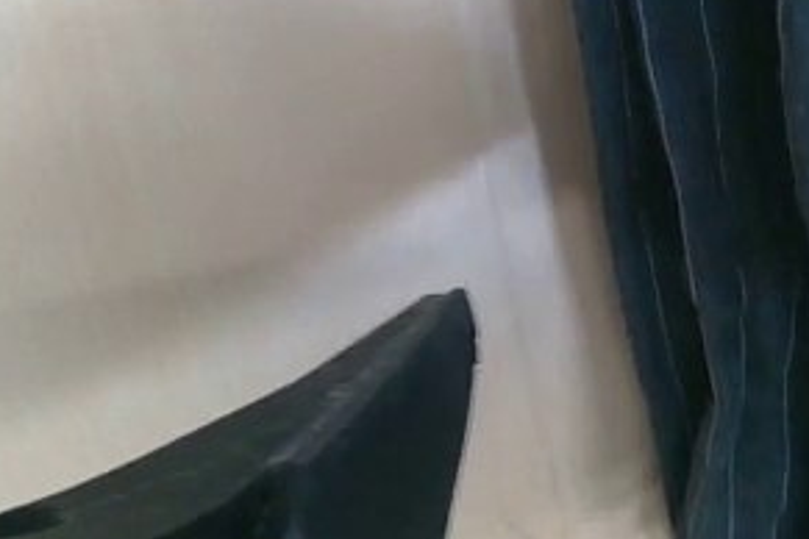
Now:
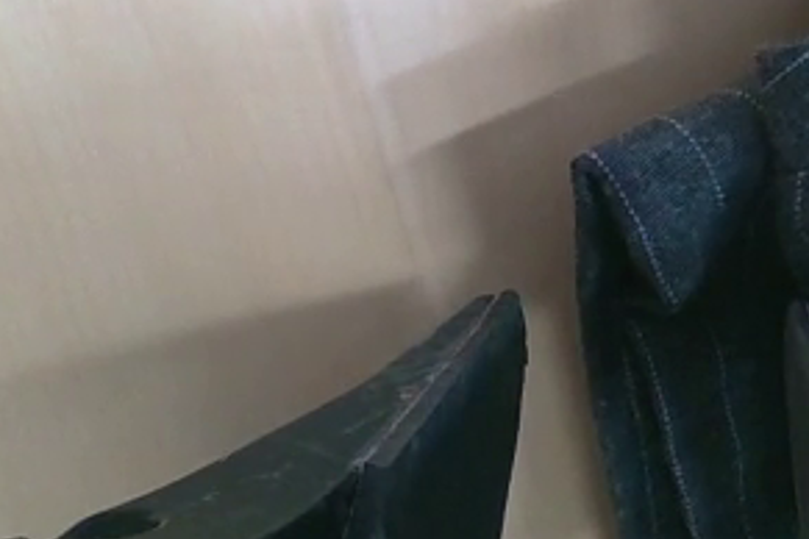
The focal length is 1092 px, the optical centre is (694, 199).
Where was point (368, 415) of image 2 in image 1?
on the gripper
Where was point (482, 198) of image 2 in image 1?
out of view
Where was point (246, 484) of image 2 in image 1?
on the gripper
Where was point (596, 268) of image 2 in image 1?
out of view
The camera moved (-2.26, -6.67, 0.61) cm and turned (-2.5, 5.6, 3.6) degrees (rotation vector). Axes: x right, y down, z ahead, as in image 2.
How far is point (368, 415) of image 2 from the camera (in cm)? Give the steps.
Same point in image 1: it moves with the camera, so can't triangulate
Depth: about 10.0 cm
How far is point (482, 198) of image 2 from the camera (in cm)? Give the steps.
Same point in image 1: out of view, so can't triangulate
Depth: about 15.3 cm
